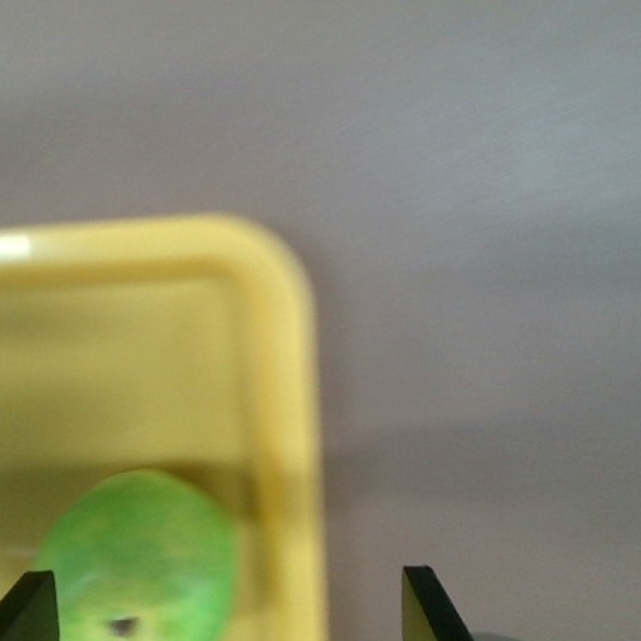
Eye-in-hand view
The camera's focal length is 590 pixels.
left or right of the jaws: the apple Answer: left
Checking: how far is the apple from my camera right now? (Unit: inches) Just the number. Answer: 8
